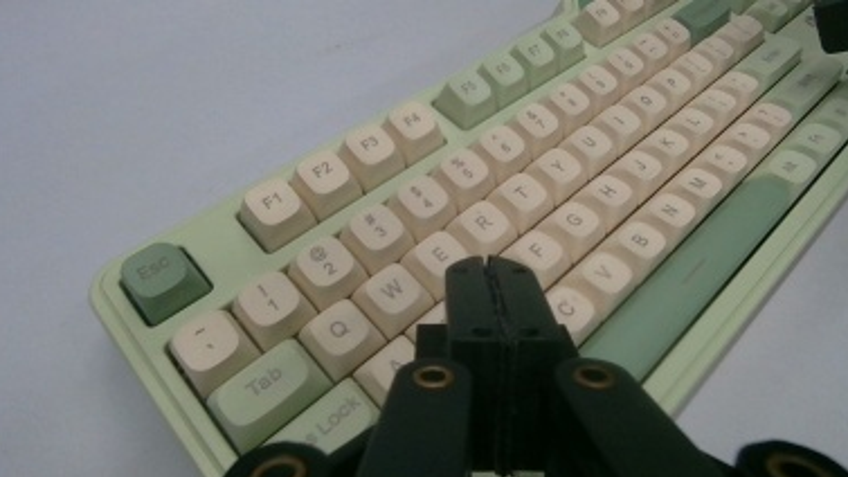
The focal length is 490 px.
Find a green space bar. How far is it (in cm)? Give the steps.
Pixel: (642, 331)
Edges: (670, 257), (712, 297)
Size in the image = √((712 - 670)² + (297 - 257)²) = 58 px
Actual size ≈ 1.7 cm
Distance from the camera = focal length · actual size / size in the image = 490 · 1.7 / 58 = 14.4 cm
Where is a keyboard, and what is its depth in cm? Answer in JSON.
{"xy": [642, 154], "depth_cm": 17.9}
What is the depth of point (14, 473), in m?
0.140
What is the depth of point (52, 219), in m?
0.192
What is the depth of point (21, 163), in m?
0.208
